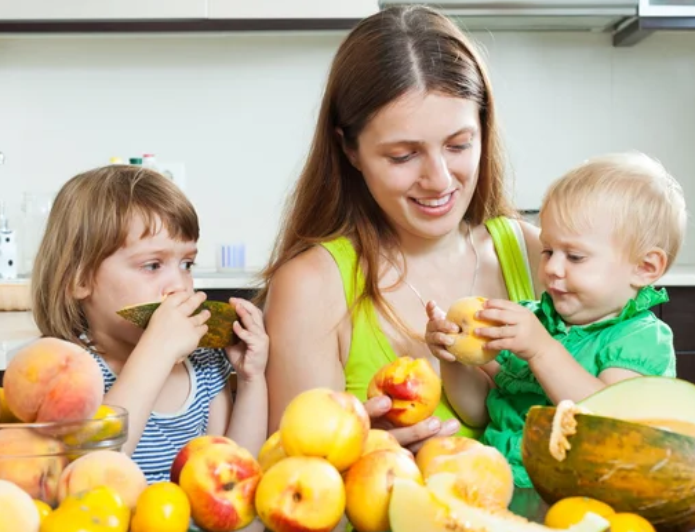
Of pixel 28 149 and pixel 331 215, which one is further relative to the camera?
pixel 28 149

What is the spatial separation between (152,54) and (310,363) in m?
2.32

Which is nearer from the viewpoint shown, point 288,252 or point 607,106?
point 288,252

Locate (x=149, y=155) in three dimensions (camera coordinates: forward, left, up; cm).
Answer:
(360, 66, 37)

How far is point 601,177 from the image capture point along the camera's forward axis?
148cm

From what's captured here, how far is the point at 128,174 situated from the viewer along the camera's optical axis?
1651 millimetres

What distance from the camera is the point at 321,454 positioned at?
32.0 inches

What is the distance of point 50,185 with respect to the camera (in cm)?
376

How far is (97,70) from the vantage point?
12.2ft

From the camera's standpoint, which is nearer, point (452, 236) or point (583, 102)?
point (452, 236)

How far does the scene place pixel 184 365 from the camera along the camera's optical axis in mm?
1657

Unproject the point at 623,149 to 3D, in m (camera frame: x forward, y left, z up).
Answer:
(3.70, -0.95, 0.40)

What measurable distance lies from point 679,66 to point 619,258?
2.41 metres

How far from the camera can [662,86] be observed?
3.67 meters

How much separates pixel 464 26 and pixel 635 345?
7.23 ft

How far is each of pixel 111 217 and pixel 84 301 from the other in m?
0.15

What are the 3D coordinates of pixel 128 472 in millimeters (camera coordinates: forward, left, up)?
(827, 168, -159)

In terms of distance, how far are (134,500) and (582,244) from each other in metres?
0.83

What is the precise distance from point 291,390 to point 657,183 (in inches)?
24.1

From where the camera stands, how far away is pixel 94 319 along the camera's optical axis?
1624 mm

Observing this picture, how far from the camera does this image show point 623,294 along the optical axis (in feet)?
4.88
